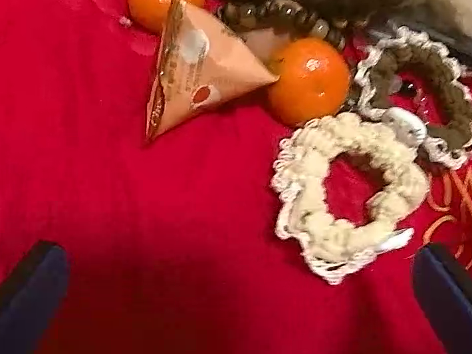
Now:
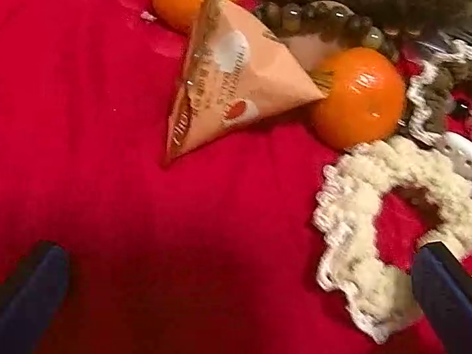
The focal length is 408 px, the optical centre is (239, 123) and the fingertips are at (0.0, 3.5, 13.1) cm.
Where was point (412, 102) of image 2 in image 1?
[358, 82]
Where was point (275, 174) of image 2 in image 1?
[237, 148]
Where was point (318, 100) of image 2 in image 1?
[271, 83]
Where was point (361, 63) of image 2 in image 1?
[307, 51]
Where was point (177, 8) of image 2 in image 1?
[151, 13]
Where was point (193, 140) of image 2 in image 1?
[167, 122]
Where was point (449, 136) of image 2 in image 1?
[393, 110]
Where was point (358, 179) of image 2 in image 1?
[308, 148]
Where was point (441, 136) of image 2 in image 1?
[385, 111]
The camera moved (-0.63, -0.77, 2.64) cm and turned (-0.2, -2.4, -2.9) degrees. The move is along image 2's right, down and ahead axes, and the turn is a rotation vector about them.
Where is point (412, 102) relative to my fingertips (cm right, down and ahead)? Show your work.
Match in image 1: (358, 82)
Lens distortion: too large to triangulate
Estimated depth ≈ 15.9 cm
Right of the camera ≈ 7.2 cm
Down from the camera ≈ -0.9 cm
Offset = (right, down, depth) - fingertips = (7.2, -0.9, 15.9) - (0.0, 3.5, 13.1) = (7.2, -4.4, 2.8) cm
Between the fingers? no
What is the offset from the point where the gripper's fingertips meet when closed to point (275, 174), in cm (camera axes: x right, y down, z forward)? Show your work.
Match in image 1: (237, 148)
Lens distortion: small
With the camera's turn undone = (237, 148) rotated by (0.2, 2.4, 2.9) degrees = (253, 147)
Parallax in y = 147 - 174 = -27 px
Pixels from centre = 147 - 123 = 24 px
Depth = (focal length * move down - pixels from centre * move ahead) / parallax = (408 * (-0.77) - 24 * 2.64) / (-27) = (-314.16 - 63.36) / (-27) = -377.52 / (-27) = 14.0 cm
Right of the camera = (x - centre x) * depth / focal length = (275 - 239) * 14.0 / 408 = 1.2 cm
Down from the camera = (y - centre y) * depth / focal length = (174 - 123) * 14.0 / 408 = 1.8 cm
Offset = (right, down, depth) - fingertips = (1.2, 1.8, 14.0) - (0.0, 3.5, 13.1) = (1.2, -1.7, 0.9) cm
Between the fingers? maybe
